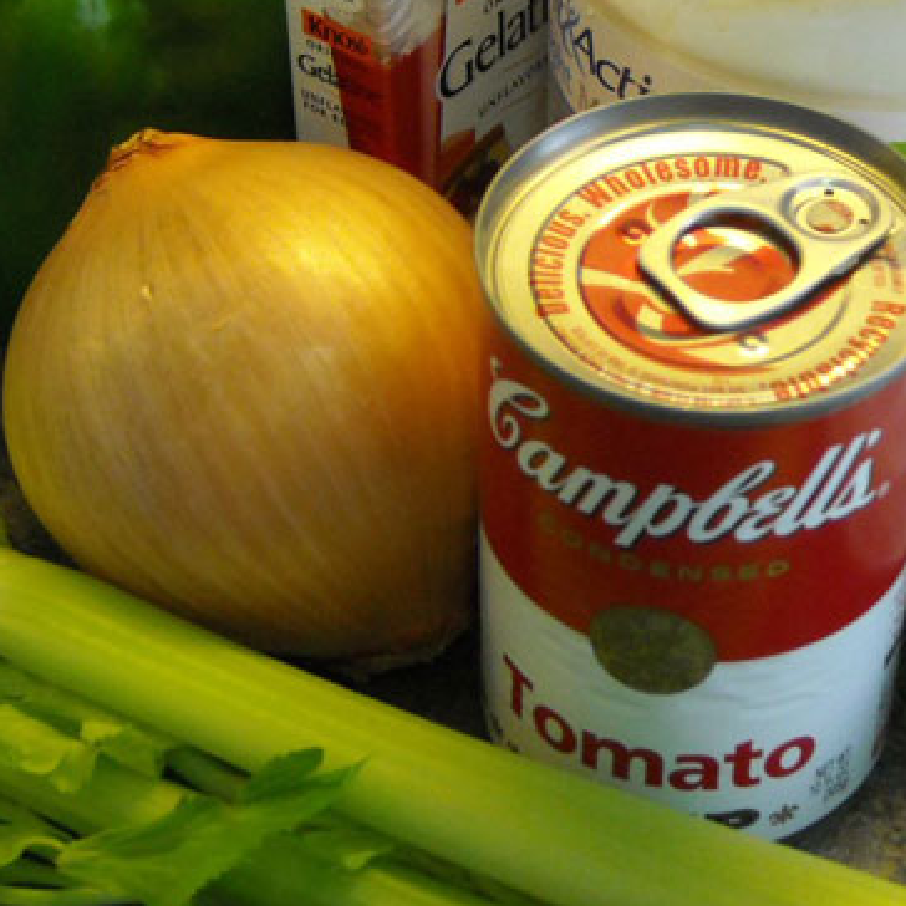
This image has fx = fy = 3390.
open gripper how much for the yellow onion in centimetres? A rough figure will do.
My estimate is 8 cm.
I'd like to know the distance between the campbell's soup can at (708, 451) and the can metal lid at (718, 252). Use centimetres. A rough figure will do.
Approximately 4 cm.
